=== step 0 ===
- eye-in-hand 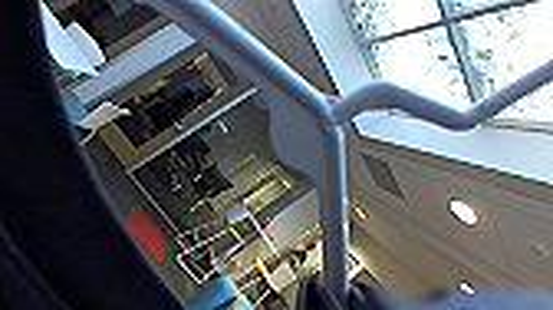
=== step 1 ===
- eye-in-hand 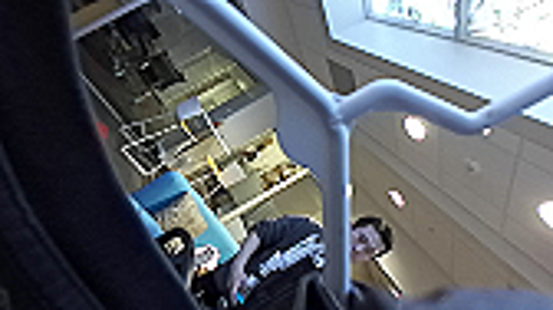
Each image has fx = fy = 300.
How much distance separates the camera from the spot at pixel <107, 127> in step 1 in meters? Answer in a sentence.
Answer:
The spot at pixel <107, 127> in step 1 is at a depth of 3.36 metres.
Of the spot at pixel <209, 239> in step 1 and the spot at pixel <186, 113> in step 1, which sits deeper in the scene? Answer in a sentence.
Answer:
Of the pair the spot at pixel <209, 239> in step 1 and the spot at pixel <186, 113> in step 1, the one farther out is the spot at pixel <186, 113> in step 1.
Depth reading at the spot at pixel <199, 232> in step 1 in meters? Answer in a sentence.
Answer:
Along the camera's viewing axis, the spot at pixel <199, 232> in step 1 is 1.94 metres out.
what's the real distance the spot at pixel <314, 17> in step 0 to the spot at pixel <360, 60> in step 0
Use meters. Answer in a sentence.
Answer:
The spot at pixel <314, 17> in step 0 and the spot at pixel <360, 60> in step 0 sit about 0.79 metres from each other.
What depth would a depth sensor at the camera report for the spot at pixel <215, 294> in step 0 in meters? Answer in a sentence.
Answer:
The depth of the spot at pixel <215, 294> in step 0 is 1.95 metres.
